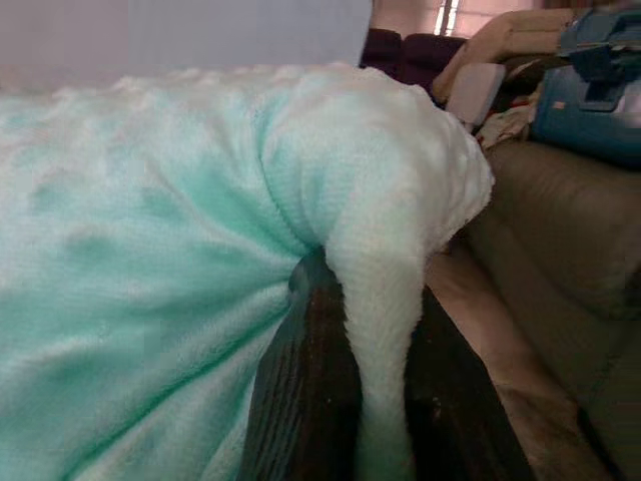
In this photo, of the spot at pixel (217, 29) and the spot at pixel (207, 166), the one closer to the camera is the spot at pixel (207, 166).
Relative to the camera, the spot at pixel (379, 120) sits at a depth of 9cm.
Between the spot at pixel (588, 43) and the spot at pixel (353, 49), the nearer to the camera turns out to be the spot at pixel (353, 49).
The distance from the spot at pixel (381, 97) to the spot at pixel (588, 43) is 111cm.
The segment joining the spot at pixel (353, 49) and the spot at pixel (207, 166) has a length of 34cm.
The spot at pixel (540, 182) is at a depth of 91cm.
